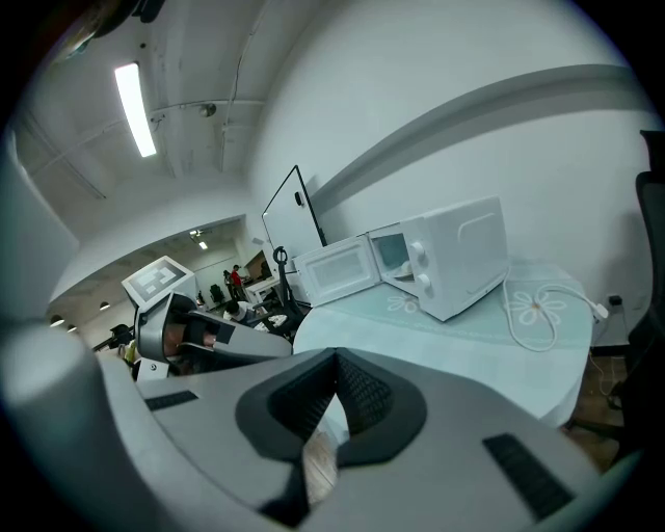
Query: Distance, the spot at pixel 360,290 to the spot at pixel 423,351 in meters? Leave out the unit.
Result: 0.46
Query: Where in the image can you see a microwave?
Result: 462,249
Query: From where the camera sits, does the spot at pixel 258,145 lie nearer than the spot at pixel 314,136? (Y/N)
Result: N.
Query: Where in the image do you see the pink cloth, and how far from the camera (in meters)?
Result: Pink cloth not found.
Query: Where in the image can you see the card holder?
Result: Not visible.
